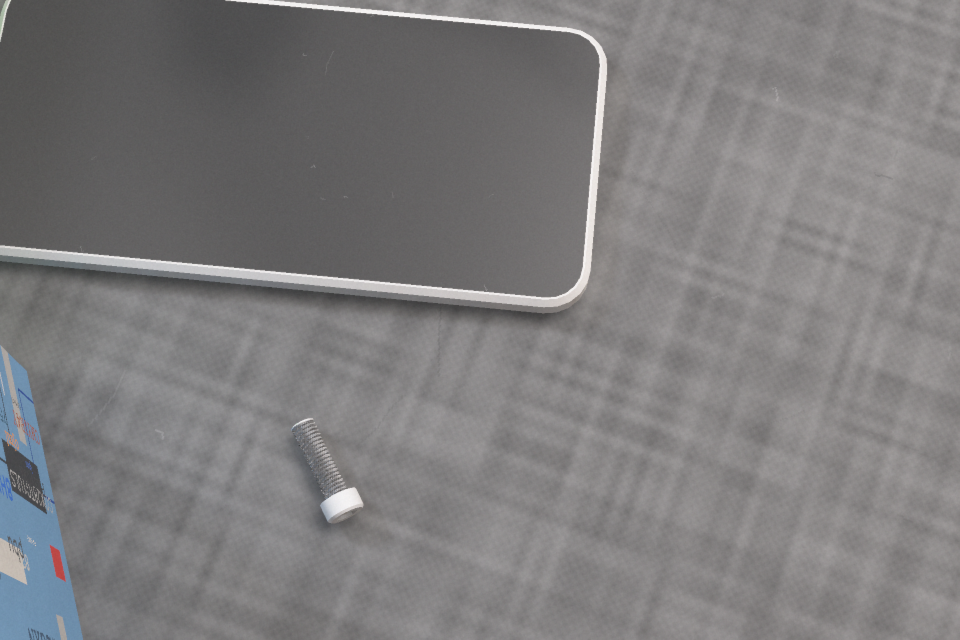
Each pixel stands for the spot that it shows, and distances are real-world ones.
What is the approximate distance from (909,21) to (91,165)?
214mm

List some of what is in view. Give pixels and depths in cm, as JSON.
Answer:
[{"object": "bolt", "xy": [326, 474], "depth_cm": 37.8}]

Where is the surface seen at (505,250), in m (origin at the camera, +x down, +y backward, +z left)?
(-0.017, -0.393, -0.006)

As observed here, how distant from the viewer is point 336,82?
1.330 ft

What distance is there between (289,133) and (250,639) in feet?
0.407

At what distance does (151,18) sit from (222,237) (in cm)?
6.3

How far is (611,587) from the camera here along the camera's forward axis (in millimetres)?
377

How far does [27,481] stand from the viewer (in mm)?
359

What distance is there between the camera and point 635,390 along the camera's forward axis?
0.391 meters

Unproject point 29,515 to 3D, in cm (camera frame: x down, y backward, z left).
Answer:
(4.3, -35.1, 9.9)

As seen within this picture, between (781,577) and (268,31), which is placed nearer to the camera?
(781,577)

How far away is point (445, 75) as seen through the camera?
15.99 inches

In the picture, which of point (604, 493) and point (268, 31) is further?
point (268, 31)

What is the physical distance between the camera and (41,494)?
369 mm

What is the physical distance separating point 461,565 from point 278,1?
152 mm

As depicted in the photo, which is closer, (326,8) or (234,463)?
(234,463)

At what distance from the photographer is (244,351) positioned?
15.48 inches

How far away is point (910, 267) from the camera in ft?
1.315
